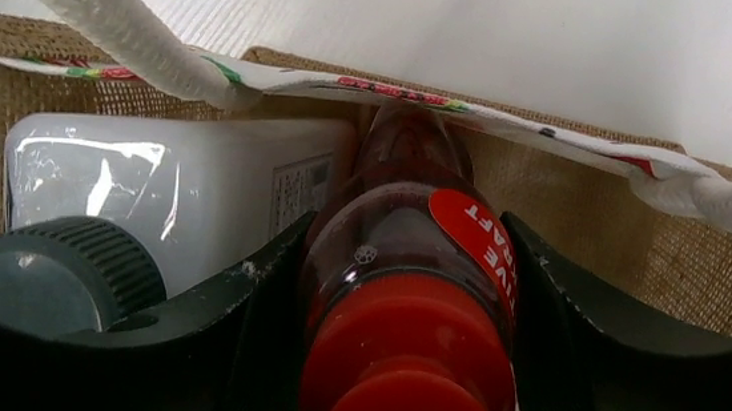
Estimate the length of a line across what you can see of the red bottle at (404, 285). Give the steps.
True size ≈ 4.1 cm
Edges: (300, 285), (515, 285)
Size in pixels = 515 − 300 = 215 px
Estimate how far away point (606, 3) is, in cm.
24.7
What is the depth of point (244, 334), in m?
0.082
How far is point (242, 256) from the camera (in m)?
0.115
